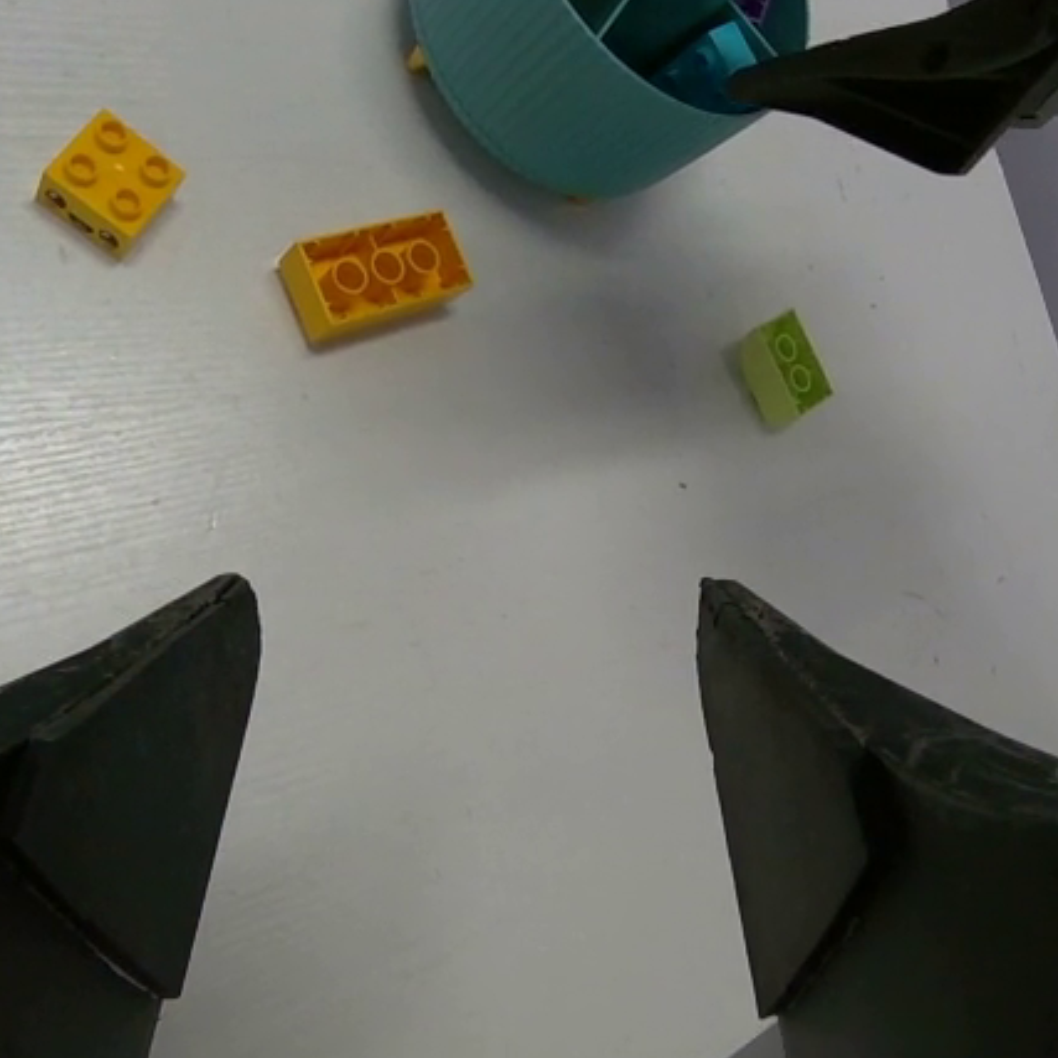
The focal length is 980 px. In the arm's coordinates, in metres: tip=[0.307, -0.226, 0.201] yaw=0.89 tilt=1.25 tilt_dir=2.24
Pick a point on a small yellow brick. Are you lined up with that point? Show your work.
Small yellow brick: at (112, 182)
Spot straight below the gripper: (153, 689)
Offset right in the picture ≈ -0.037 m
Offset up in the picture ≈ 0.153 m
Picture right, in the arm's axes = (cos(yaw), sin(yaw)) = (cos(0.89), sin(0.89)) = (0.629, 0.777)
Picture up, in the arm's axes = (-sin(yaw), cos(yaw)) = (-0.777, 0.629)
Move = offset right × picture right + offset up × picture up = -0.037 × (0.629, 0.777) + 0.153 × (-0.777, 0.629) = (-0.142, 0.067) m
Target = tip + move = (0.307, -0.226) + (-0.142, 0.067) = (0.165, -0.159) m
Length of the move = √((-0.142)² + 0.067²) = 0.157 m
Lined up (within 0.02 m)? 0.157 ≥ 0.02, so no
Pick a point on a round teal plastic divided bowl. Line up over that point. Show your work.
Round teal plastic divided bowl: at (524, 73)
Spot straight below the gripper: (153, 689)
Offset right in the picture ≈ 0.085 m
Offset up in the picture ≈ 0.217 m
Picture right, in the arm's axes = (cos(yaw), sin(yaw)) = (cos(0.89), sin(0.89)) = (0.629, 0.777)
Picture up, in the arm's axes = (-sin(yaw), cos(yaw)) = (-0.777, 0.629)
Move = offset right × picture right + offset up × picture up = 0.085 × (0.629, 0.777) + 0.217 × (-0.777, 0.629) = (-0.115, 0.203) m
Target = tip + move = (0.307, -0.226) + (-0.115, 0.203) = (0.192, -0.023) m
Length of the move = √((-0.115)² + 0.203²) = 0.233 m
Lined up before moving (within 0.02 m)? 0.233 ≥ 0.02, so no
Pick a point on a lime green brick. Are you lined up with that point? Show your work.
Lime green brick: at (784, 375)
Spot straight below the gripper: (153, 689)
Offset right in the picture ≈ 0.264 m
Offset up in the picture ≈ 0.160 m
Picture right, in the arm's axes = (cos(yaw), sin(yaw)) = (cos(0.89), sin(0.89)) = (0.629, 0.777)
Picture up, in the arm's axes = (-sin(yaw), cos(yaw)) = (-0.777, 0.629)
Move = offset right × picture right + offset up × picture up = 0.264 × (0.629, 0.777) + 0.160 × (-0.777, 0.629) = (0.042, 0.306) m
Target = tip + move = (0.307, -0.226) + (0.042, 0.306) = (0.349, 0.080) m
Length of the move = √(0.042² + 0.306²) = 0.309 m
Lined up (within 0.02 m)? 0.309 ≥ 0.02, so no
